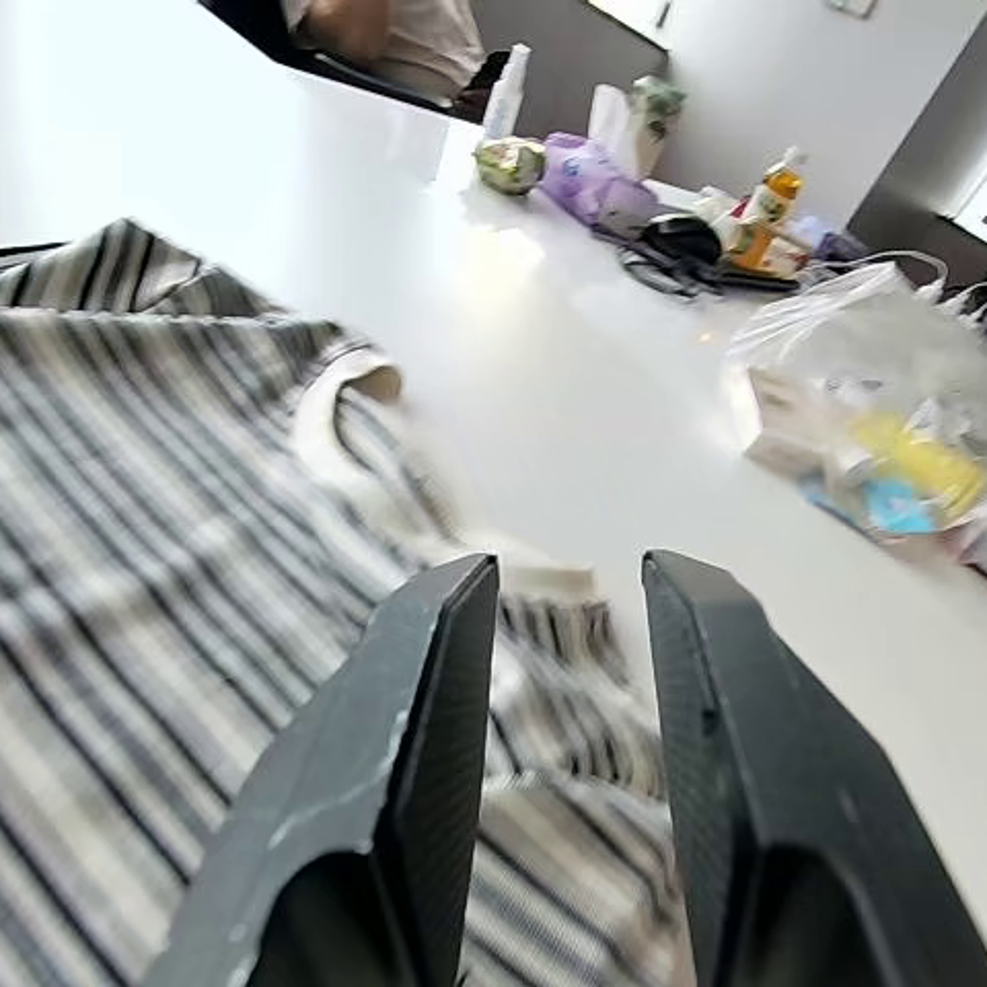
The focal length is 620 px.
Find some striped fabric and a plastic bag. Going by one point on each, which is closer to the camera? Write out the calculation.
Striped fabric: at (177, 494), depth ≈ 21.2 cm
Plastic bag: at (885, 401), depth ≈ 48.3 cm
Depths: 21.2 < 48.3
Closer to the camera: striped fabric
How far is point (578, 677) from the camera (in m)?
0.234
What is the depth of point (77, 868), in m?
0.135
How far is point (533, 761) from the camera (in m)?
0.192
